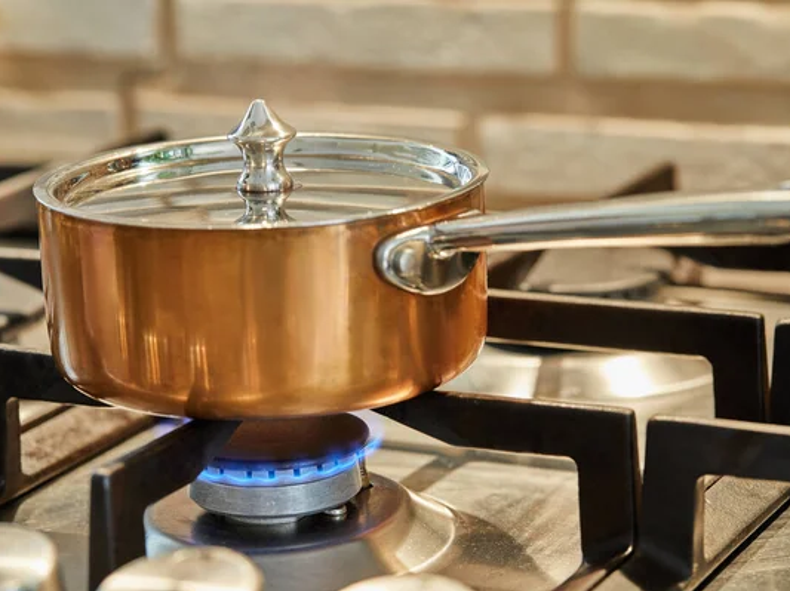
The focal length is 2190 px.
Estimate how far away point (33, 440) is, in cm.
91.9
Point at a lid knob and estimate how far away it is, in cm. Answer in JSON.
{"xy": [263, 151], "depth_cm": 81.7}
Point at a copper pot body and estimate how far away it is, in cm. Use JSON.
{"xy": [252, 314], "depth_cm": 74.3}
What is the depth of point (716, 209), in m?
0.71
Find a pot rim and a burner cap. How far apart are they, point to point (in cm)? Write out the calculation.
Pot rim: at (228, 154), depth: about 90.0 cm
Burner cap: at (285, 470), depth: about 78.7 cm
Difference in the image plane: about 12.4 cm
Depth difference = 90.0 - 78.7 = 11.3 cm
Total distance = sqrt(difference in the image plane^2 + depth difference^2) = sqrt(12.4^2 + 11.3^2) = 16.8 cm
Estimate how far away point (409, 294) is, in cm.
76.4
